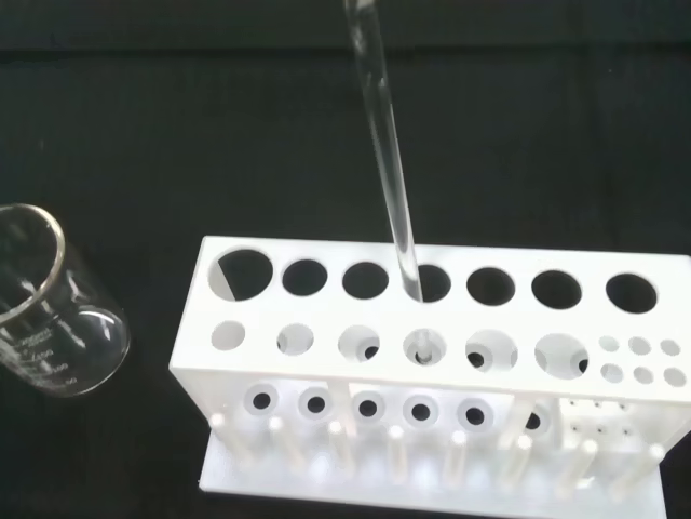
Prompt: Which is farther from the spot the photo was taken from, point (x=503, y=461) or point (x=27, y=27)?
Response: point (x=27, y=27)

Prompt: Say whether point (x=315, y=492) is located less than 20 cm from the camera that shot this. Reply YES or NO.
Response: NO.

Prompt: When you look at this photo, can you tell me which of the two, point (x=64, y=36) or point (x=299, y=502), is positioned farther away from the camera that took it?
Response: point (x=64, y=36)

